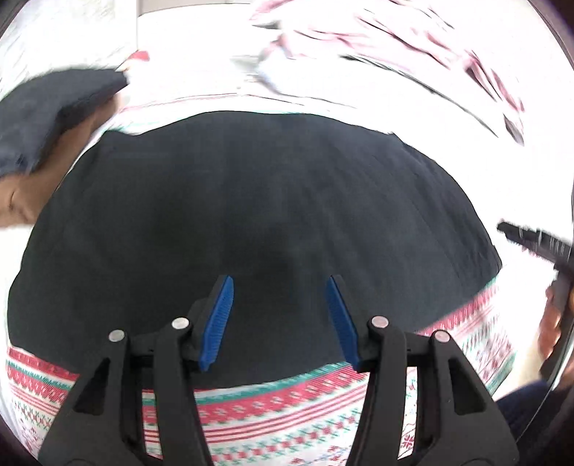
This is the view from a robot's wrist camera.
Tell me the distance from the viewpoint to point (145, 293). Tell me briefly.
0.144 metres, roughly.
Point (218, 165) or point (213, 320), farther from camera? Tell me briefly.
Point (218, 165).
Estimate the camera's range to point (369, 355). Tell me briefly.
Looks like 0.064 metres.
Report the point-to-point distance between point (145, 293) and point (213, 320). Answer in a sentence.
It comes to 0.101 metres.
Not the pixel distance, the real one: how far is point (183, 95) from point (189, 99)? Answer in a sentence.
I get 0.047 metres.
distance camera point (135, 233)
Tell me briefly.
Depth: 0.176 metres.
